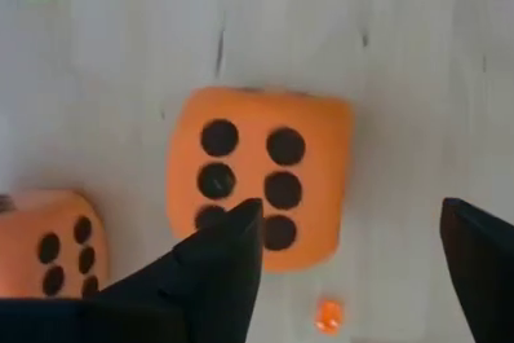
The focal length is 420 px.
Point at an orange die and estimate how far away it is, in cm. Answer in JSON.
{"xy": [258, 140], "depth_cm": 18.4}
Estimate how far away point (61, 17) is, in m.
0.268
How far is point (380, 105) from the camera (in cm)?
26.3
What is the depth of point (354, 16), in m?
0.258
